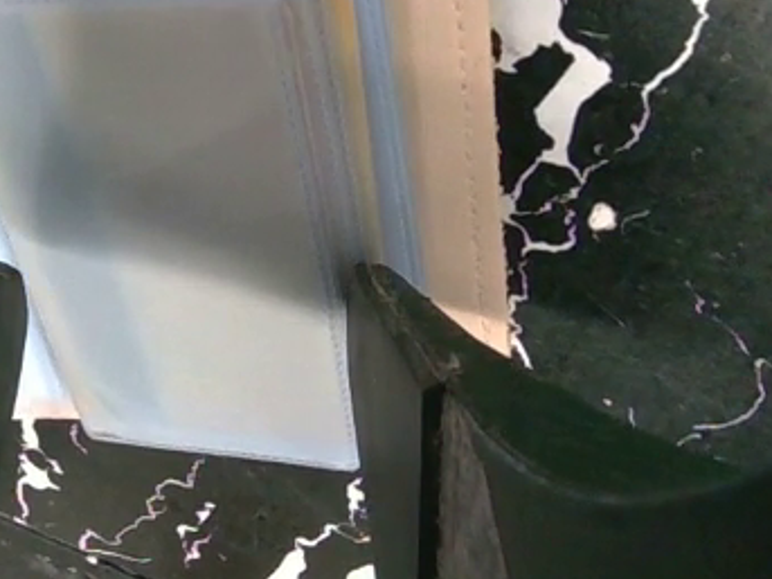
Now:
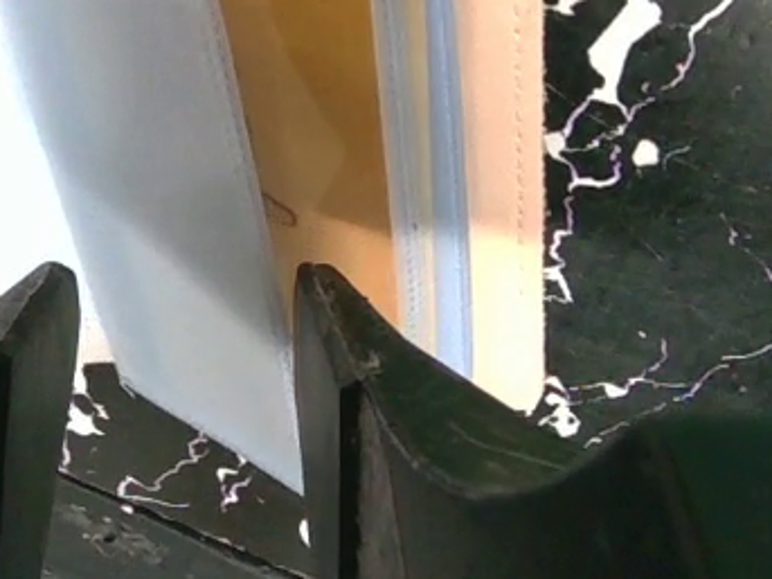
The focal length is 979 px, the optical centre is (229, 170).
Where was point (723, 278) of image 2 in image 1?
[692, 347]
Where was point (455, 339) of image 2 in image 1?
hidden
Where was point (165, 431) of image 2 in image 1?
[122, 487]
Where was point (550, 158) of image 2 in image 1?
[504, 221]
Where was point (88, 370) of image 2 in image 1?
[40, 425]
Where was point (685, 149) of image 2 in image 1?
[644, 214]
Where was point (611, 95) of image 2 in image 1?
[561, 157]
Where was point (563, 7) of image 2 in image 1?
[505, 65]
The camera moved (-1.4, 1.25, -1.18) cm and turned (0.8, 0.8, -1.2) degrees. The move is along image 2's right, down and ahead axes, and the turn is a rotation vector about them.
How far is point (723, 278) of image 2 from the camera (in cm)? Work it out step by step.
Same point in image 1: (692, 347)
Lens distortion: small
Without the rotation = (692, 347) rotated by (-0.8, -0.8, 1.2) degrees = (673, 369)
Parallax in y = 369 - 278 = 91 px
Pixels from centre = 369 - 170 = 199 px
Depth = (focal length · move down - pixels from centre · move ahead) / parallax = (979 · 1.25 - 199 · (-1.18)) / 91 = (1223.75 - (-234.82)) / 91 = 1458.57 / 91 = 16.0 cm
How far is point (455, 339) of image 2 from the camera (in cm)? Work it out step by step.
Same point in image 1: hidden, so can't triangulate
Depth by eye ≈ 17.4 cm
